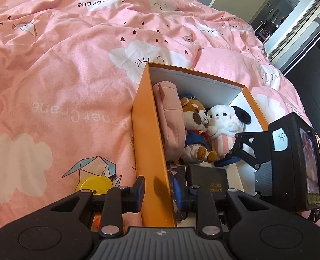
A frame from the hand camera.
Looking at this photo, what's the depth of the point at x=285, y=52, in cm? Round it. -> 151
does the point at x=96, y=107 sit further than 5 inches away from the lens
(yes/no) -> Yes
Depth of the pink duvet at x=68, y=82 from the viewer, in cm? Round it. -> 27
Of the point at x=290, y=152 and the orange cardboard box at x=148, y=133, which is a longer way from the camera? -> orange cardboard box at x=148, y=133
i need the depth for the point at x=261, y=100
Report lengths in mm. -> 392
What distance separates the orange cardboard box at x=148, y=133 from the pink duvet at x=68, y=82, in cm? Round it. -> 18
